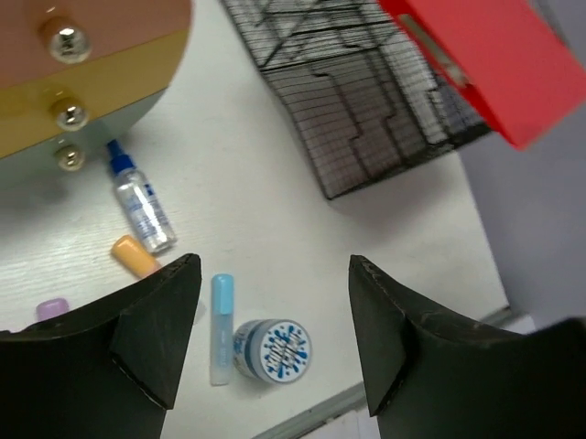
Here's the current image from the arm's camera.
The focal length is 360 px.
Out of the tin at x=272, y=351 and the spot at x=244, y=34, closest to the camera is the tin at x=272, y=351.
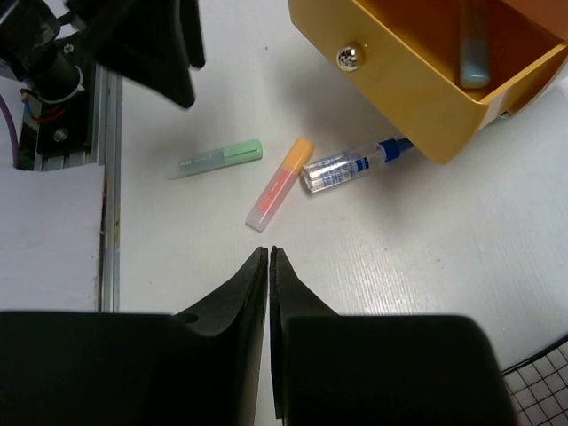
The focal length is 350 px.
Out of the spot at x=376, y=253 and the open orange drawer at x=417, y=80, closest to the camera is the open orange drawer at x=417, y=80.
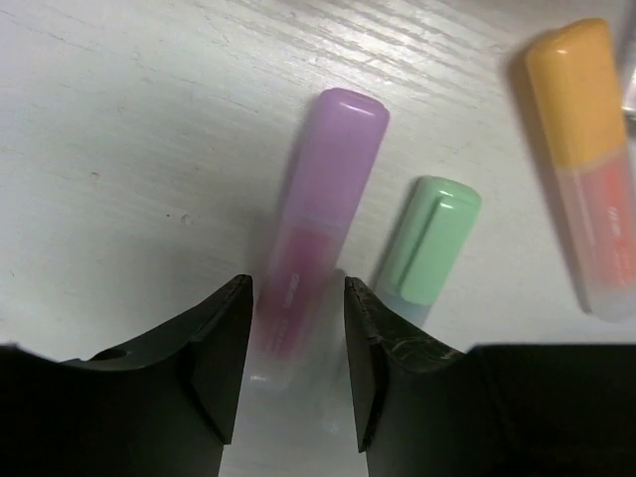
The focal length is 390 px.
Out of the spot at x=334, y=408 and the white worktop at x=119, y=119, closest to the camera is the white worktop at x=119, y=119.
